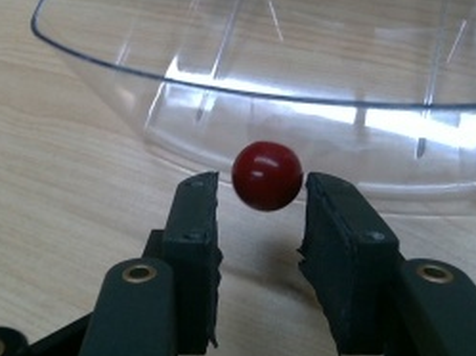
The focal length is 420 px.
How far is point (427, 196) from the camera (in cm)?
12.6
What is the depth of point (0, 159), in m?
0.164
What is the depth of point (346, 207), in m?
0.081
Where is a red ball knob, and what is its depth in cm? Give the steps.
Position in the image: (266, 175)
Opposite edges: (232, 177), (302, 177)
Apparent size = 302 − 232 = 70 px
Actual size ≈ 1.5 cm
Depth = focal length × actual size ÷ apparent size = 420 × 1.5 ÷ 70 = 9.0 cm
